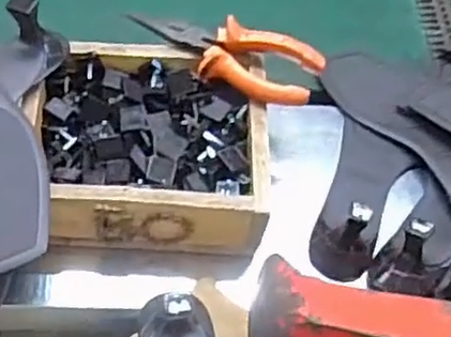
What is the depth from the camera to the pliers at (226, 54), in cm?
52.3
